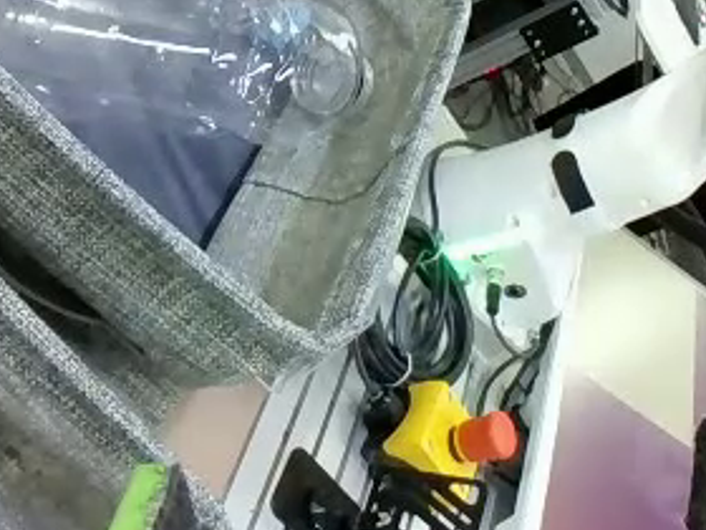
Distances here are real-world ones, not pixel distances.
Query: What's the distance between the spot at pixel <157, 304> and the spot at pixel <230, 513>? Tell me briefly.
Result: Straight line: 31.3 cm.
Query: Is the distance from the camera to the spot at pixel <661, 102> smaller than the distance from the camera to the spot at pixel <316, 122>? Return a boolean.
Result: false
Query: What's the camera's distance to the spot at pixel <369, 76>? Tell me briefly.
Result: 50.8 cm from the camera.
